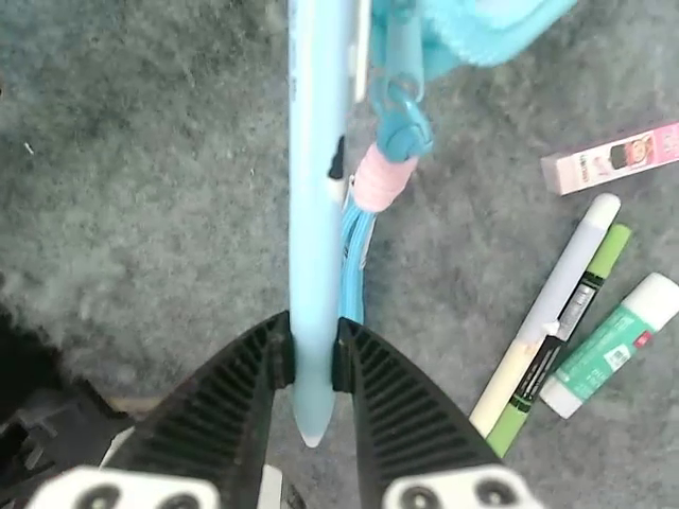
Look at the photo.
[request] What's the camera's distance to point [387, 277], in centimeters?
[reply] 22 centimeters
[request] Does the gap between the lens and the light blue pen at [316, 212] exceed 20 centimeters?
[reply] No
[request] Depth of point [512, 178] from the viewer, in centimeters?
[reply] 21 centimeters
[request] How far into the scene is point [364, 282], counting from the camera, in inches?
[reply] 9 inches
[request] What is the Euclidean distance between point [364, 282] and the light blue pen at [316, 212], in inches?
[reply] 5 inches
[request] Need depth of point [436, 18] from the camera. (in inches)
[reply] 4 inches
